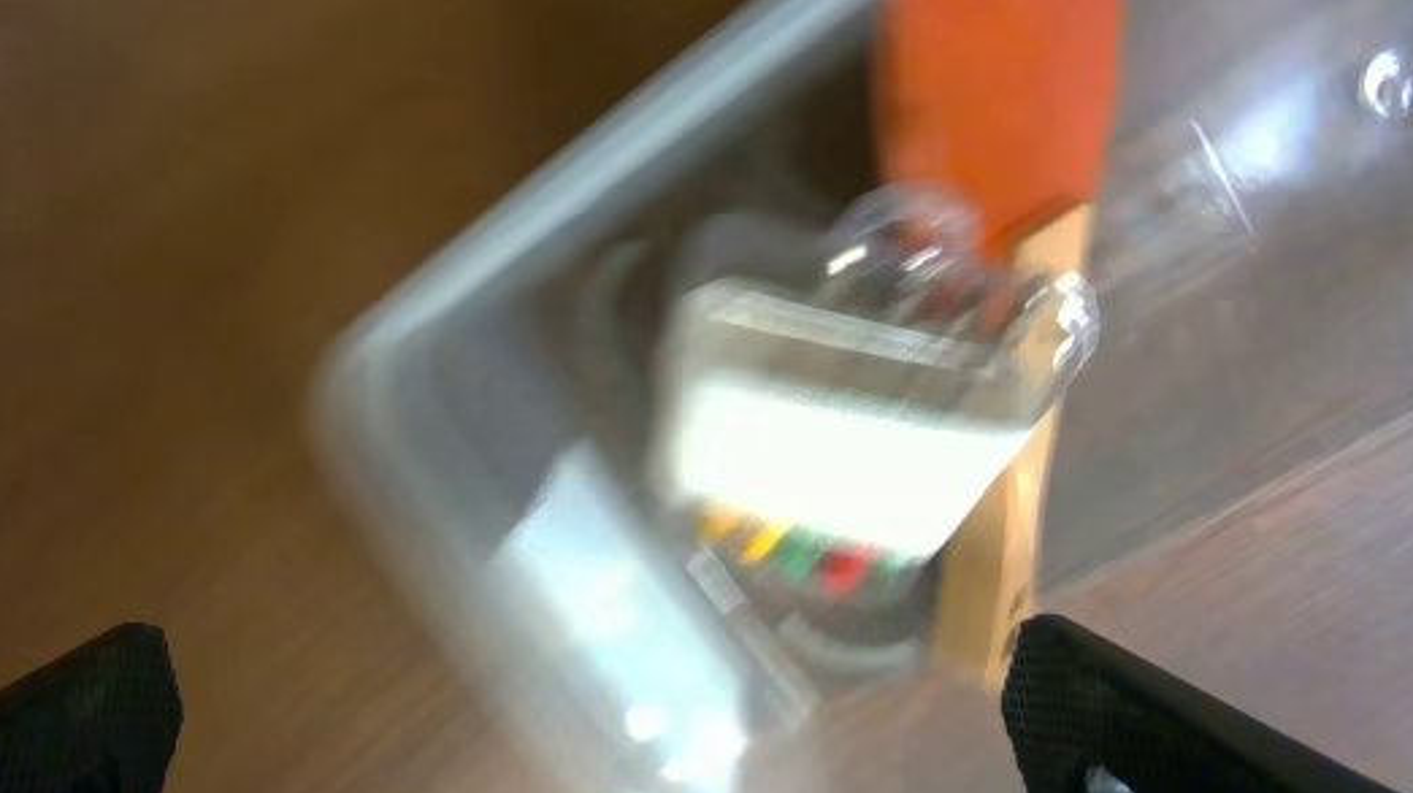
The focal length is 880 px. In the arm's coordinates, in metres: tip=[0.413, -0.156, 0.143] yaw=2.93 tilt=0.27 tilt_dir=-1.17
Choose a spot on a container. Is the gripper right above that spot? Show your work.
Container: pixel (1279, 234)
Where the gripper would land: (660, 427)
Offset right in the picture ≈ 0.144 m
Offset up in the picture ≈ 0.036 m
Picture right, in the arm's axes = (cos(yaw), sin(yaw)) = (cos(2.93), sin(2.93)) = (-0.978, 0.210)
Picture up, in the arm's axes = (-sin(yaw), cos(yaw)) = (-0.210, -0.978)
Move = offset right × picture right + offset up × picture up = 0.144 × (-0.978, 0.210) + 0.036 × (-0.210, -0.978) = (-0.148, -0.005) m
Target = tip + move = (0.413, -0.156) + (-0.148, -0.005) = (0.265, -0.161) m
Length of the move = √((-0.148)² + (-0.005)²) = 0.148 m
Lined up (within 0.02 m)? 0.148 ≥ 0.02, so no
